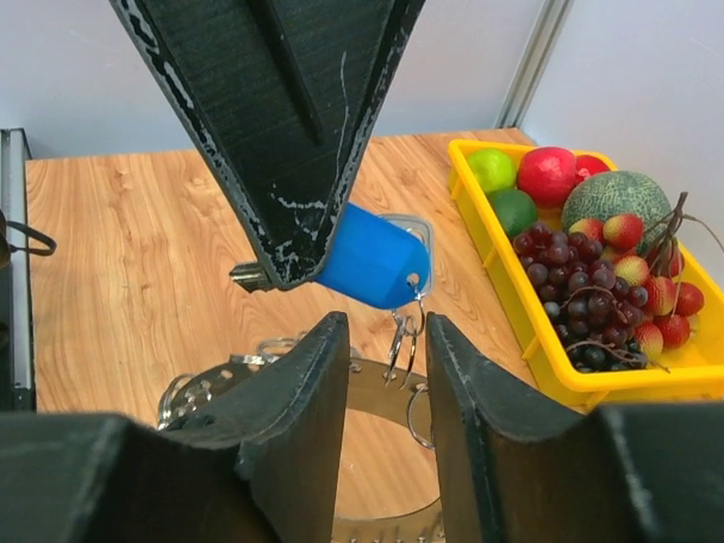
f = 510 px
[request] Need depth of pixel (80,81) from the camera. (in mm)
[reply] 596 mm.
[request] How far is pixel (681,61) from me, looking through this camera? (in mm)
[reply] 620 mm.
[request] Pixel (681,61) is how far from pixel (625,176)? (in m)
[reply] 0.209 m.
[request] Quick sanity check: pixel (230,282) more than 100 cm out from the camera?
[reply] No.
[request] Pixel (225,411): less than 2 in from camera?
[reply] No.
